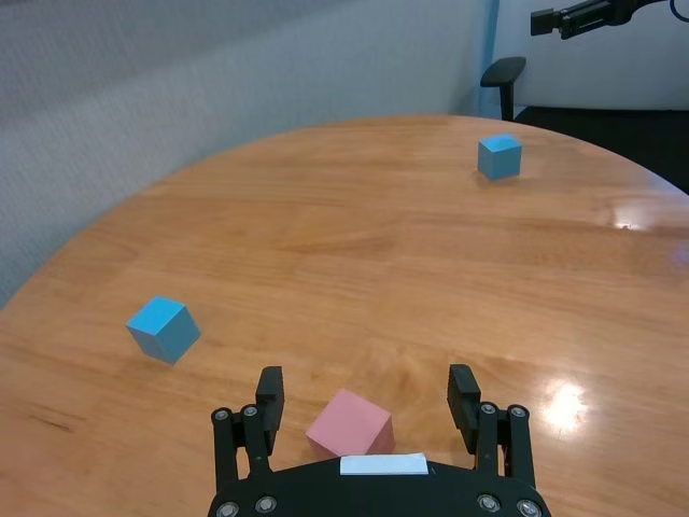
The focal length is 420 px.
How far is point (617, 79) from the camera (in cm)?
116.2
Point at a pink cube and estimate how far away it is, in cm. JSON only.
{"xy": [352, 425], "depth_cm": 19.8}
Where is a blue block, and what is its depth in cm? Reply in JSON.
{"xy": [164, 329], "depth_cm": 27.8}
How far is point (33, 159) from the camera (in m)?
0.43
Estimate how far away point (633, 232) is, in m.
0.32
